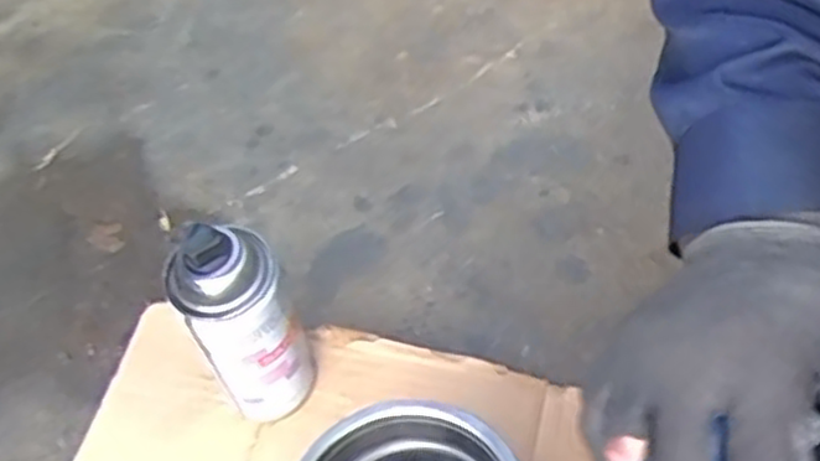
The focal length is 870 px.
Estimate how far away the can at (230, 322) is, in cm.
48.1
